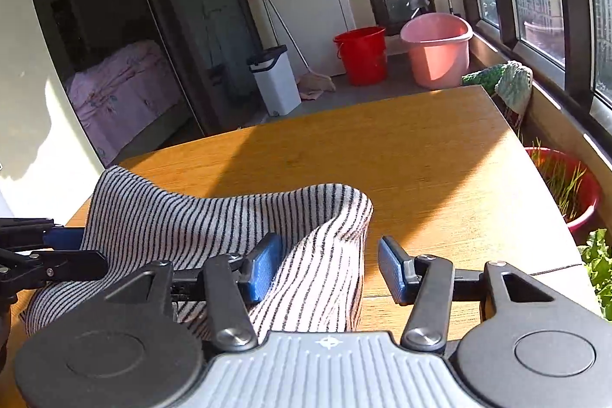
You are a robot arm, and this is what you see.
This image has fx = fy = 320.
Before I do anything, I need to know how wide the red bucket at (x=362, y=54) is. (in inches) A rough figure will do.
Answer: About 11 inches
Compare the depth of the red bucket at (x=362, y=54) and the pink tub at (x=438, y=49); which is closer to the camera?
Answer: The pink tub
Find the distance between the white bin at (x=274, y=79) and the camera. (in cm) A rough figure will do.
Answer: About 181 centimetres
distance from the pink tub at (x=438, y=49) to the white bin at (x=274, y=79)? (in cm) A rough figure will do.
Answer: About 94 centimetres
